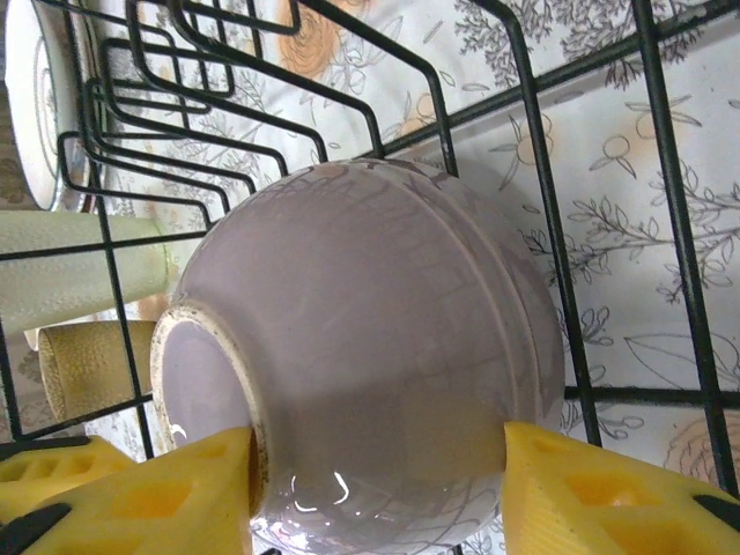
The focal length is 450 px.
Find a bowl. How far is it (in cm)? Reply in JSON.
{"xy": [361, 317], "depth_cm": 8.5}
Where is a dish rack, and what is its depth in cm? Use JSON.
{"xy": [718, 401], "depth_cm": 10.5}
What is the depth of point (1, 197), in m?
0.671
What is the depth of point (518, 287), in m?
0.100
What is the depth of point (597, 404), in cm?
13.2
